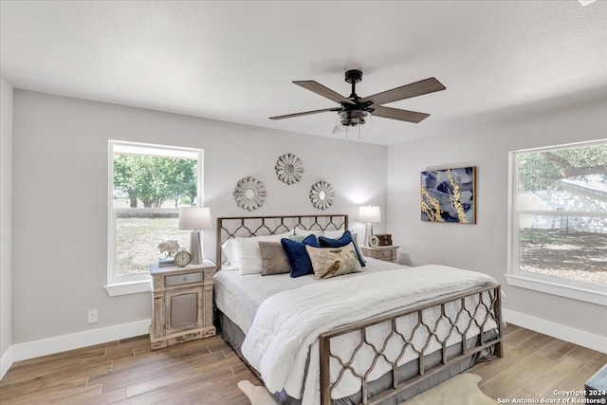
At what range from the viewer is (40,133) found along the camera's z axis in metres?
2.71

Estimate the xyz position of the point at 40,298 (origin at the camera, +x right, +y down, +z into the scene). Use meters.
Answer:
(-2.42, 0.88, 2.71)

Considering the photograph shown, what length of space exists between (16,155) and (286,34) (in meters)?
2.65

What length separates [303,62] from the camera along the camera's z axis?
212 cm

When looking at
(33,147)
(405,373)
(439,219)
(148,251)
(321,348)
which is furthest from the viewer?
(439,219)

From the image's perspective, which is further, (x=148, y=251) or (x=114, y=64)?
(x=148, y=251)

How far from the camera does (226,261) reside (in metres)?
3.57

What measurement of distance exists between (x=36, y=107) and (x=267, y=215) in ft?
8.38

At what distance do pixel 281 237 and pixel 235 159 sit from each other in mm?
1138

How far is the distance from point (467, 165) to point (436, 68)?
7.26ft

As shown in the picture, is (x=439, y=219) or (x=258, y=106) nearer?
(x=258, y=106)

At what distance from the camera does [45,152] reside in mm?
2734

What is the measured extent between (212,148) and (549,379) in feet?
12.7

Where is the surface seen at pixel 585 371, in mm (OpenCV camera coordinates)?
(2364, 1414, 2475)

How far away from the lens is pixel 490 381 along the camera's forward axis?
2303mm

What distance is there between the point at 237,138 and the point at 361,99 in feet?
6.84

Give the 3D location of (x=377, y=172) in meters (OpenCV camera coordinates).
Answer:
(1.28, -0.52, 5.08)

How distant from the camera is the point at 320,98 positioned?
2.82m

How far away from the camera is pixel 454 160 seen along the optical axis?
4.14 meters

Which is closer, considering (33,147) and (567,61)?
(567,61)

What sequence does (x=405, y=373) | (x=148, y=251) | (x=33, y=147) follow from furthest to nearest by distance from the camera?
(x=148, y=251), (x=33, y=147), (x=405, y=373)

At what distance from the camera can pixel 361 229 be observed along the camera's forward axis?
16.1 feet

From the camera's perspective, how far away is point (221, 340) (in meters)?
3.00
